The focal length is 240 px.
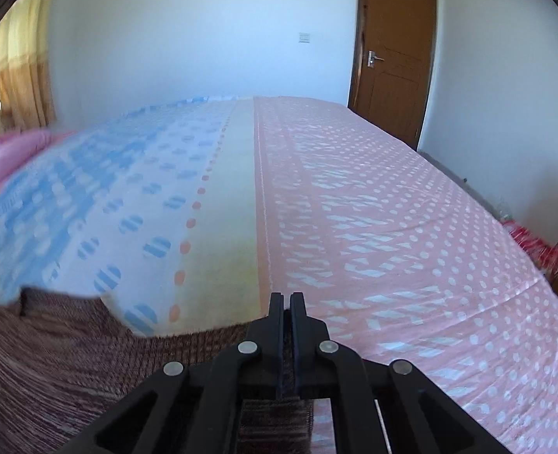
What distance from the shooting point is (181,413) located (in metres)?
0.049

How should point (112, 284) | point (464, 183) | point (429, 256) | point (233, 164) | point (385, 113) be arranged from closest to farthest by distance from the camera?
point (112, 284) → point (429, 256) → point (233, 164) → point (464, 183) → point (385, 113)

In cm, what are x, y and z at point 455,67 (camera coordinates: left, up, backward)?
(-161.5, 151.6, -138.8)

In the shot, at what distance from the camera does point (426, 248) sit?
214 millimetres

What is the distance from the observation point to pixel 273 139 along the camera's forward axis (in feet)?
1.474

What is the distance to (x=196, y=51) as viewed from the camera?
145.5 cm

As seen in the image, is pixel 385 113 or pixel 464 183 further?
pixel 385 113

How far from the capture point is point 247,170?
33.5 centimetres

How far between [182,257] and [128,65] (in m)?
2.170

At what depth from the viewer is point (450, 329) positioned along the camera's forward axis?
0.138 meters

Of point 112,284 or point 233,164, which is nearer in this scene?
point 112,284

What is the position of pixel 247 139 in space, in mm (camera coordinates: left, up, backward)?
(61, 169, -443)

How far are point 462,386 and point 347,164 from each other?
0.339 m

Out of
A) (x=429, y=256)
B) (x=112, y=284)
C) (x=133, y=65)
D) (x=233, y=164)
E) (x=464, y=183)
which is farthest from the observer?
(x=464, y=183)

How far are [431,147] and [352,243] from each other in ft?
8.193

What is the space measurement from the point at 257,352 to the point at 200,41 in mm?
2121

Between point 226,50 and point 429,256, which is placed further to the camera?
point 226,50

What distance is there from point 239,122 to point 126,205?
39.2cm

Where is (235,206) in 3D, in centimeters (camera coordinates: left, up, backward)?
(4.8, 2.3, -26.2)

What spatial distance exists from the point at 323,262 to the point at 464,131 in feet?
7.411

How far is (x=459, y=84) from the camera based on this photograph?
4.654 ft

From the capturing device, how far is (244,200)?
272mm

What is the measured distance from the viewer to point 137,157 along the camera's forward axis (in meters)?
0.389
